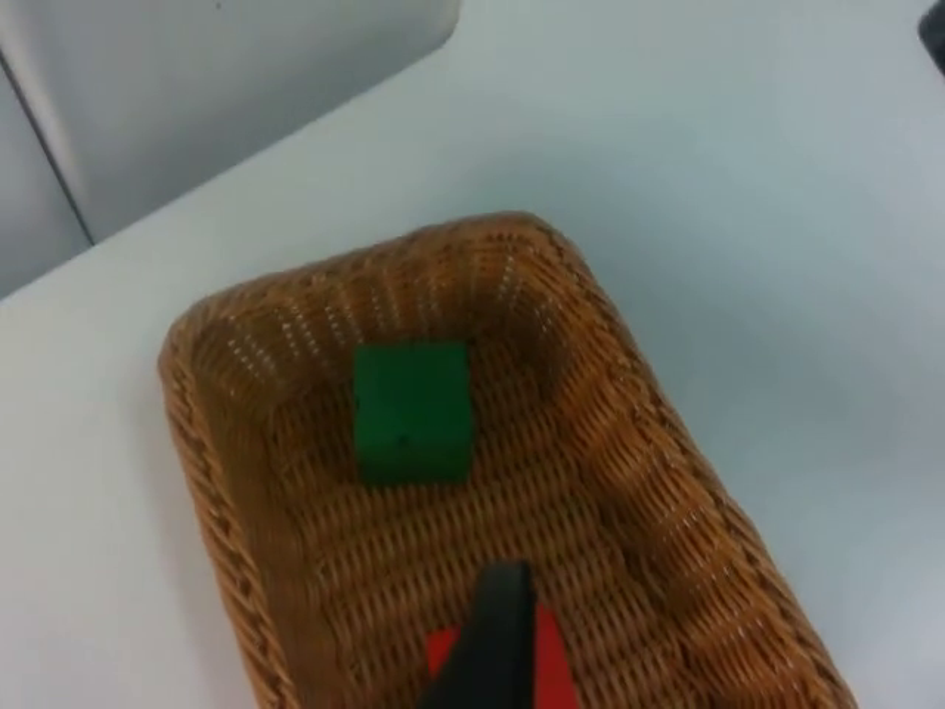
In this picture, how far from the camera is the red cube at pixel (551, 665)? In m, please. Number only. 0.332
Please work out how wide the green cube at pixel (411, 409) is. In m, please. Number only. 0.050
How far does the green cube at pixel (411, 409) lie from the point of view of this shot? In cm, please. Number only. 38.2
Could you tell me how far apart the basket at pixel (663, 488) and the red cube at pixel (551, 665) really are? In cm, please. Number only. 9.4
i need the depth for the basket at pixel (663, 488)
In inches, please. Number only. 15.1
